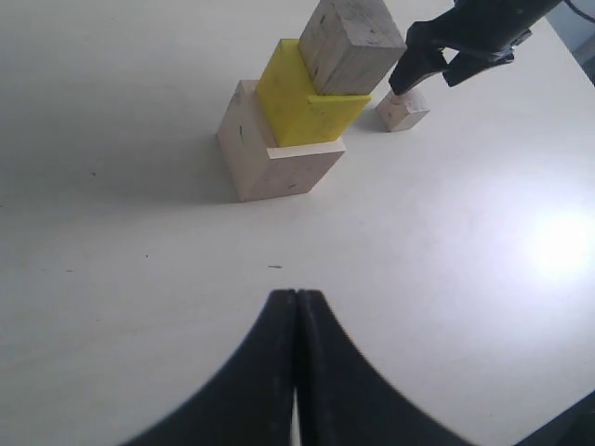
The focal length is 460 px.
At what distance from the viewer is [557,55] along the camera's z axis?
2.825ft

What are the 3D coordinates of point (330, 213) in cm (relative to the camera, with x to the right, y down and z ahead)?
(3.6, 1.1, 46.9)

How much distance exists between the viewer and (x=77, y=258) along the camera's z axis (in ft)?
1.15

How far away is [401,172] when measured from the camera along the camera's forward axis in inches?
21.27

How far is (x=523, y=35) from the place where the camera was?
1.454 feet

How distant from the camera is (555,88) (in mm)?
793

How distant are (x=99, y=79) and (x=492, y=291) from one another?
1.507 feet

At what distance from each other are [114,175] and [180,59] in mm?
160

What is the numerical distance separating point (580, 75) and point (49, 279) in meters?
0.93

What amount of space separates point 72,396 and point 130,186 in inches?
6.59

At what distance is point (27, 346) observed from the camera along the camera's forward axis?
1.019 feet

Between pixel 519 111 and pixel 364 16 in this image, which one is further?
pixel 519 111

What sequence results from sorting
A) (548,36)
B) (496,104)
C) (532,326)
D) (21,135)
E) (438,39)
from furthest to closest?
(548,36), (496,104), (532,326), (438,39), (21,135)

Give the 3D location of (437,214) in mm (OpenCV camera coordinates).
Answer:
(164, 14, 531)

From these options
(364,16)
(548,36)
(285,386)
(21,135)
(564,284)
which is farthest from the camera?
(548,36)

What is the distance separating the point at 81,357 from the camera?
320 mm

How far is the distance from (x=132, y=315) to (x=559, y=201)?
0.58m

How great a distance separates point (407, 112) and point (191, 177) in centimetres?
26.7

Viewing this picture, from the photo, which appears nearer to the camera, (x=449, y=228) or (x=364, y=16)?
(x=364, y=16)

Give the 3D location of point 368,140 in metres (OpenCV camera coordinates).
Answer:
(0.087, -0.073, 0.544)

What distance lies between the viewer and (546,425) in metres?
0.45

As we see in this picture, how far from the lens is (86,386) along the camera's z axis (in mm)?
313

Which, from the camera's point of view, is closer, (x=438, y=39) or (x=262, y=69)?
(x=438, y=39)
